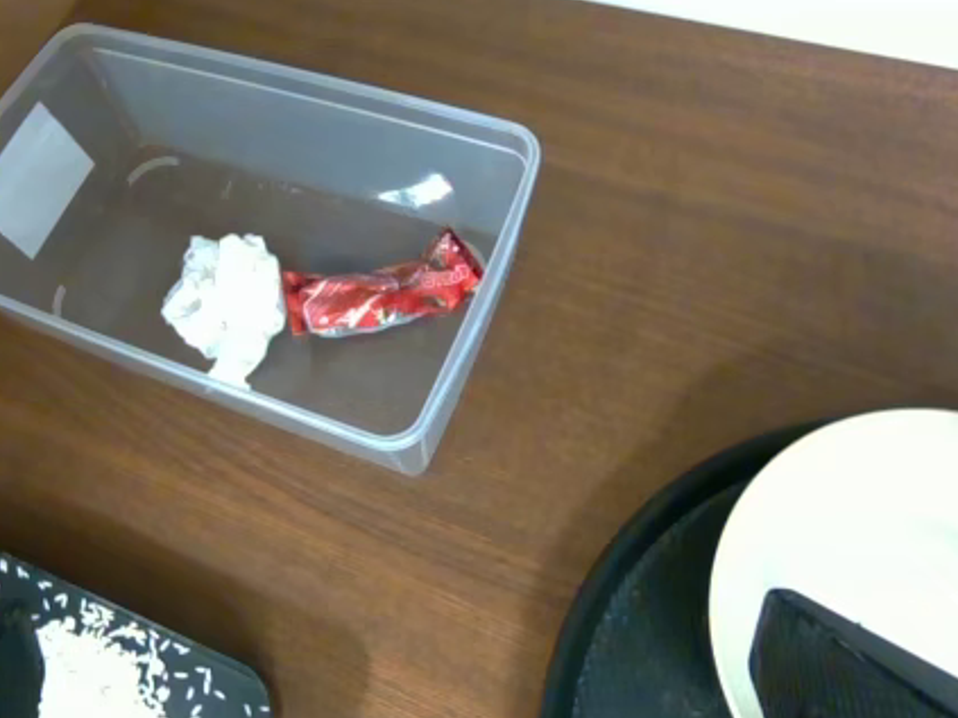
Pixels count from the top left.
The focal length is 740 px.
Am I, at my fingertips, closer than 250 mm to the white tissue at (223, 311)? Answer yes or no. No
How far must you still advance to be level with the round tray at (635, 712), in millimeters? Roughly 175 mm ahead of the tips.
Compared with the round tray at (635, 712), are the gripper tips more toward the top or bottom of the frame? The gripper tips are closer to the top edge than the round tray at (635, 712).
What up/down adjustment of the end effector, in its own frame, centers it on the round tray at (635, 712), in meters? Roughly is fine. For the arm to point straight at the round tray at (635, 712), its up/down shift in the end effector's frame is 0.23 m down.
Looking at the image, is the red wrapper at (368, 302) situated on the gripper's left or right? Left!
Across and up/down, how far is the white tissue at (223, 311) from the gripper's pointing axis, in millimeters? It's 109 mm to the left and 89 mm down in the gripper's frame.
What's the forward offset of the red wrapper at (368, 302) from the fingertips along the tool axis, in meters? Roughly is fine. The red wrapper at (368, 302) is 0.33 m ahead.
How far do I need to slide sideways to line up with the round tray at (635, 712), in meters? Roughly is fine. It comes to 0.11 m to the right.
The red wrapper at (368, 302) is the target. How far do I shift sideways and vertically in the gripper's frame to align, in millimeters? The sideways and vertical offset from the gripper's axis to the red wrapper at (368, 302) is 21 mm to the left and 80 mm down.
